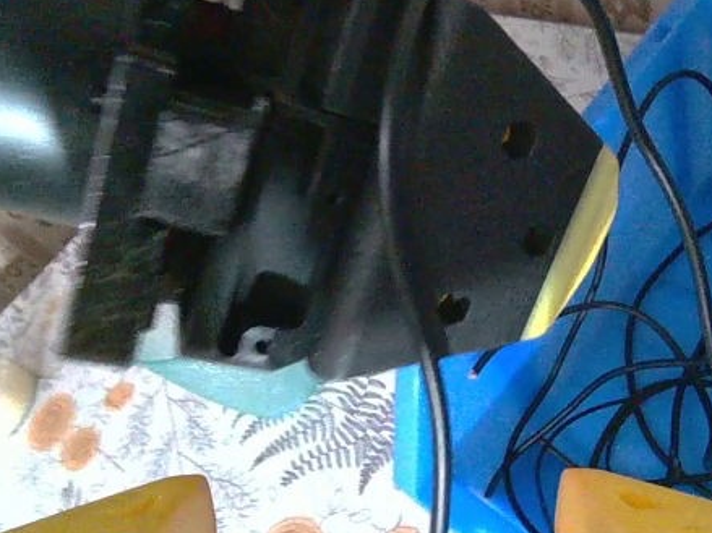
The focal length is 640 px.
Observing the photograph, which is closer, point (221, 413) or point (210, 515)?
point (210, 515)

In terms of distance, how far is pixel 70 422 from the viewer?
0.421m

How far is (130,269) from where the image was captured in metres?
0.081

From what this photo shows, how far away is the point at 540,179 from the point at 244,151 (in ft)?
0.149

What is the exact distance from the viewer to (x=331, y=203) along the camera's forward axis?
94 mm

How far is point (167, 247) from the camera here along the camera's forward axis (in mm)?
84

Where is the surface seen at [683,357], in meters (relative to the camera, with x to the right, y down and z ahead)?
(0.140, 0.039, 0.265)

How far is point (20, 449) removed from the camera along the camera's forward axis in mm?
425

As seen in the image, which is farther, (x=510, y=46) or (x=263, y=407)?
(x=263, y=407)

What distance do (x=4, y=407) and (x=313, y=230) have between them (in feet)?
1.383

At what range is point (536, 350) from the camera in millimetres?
267

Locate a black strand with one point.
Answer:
(440,490)

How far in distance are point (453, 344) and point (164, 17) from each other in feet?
0.207

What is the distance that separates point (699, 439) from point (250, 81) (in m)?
0.250

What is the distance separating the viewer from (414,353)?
100 mm

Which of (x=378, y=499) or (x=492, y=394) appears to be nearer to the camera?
(x=492, y=394)

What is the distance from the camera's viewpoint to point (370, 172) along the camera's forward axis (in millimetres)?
92

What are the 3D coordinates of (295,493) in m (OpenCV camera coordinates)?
(-0.031, 0.116, 0.326)
